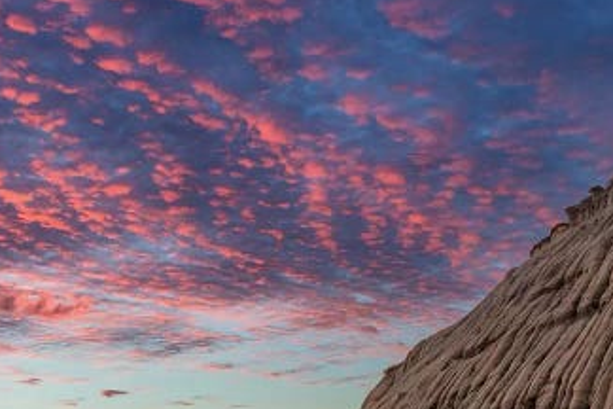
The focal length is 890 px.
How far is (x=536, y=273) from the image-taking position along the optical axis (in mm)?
47570

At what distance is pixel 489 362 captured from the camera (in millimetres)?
43071

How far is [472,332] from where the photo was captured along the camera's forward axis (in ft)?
168

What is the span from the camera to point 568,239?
159 ft

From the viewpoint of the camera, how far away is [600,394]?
3007cm

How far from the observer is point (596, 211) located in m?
47.5

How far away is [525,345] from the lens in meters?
40.2

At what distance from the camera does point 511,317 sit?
148 feet

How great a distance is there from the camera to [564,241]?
4894 cm
